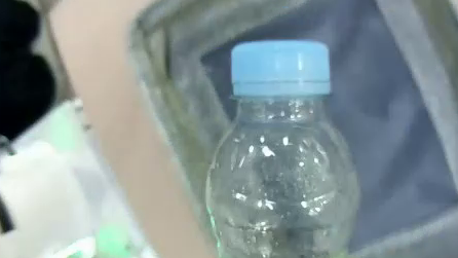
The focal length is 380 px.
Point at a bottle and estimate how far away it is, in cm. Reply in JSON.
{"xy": [282, 190], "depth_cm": 9.8}
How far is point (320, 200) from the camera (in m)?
0.10
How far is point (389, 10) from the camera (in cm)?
28.0
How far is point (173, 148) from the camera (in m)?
0.25
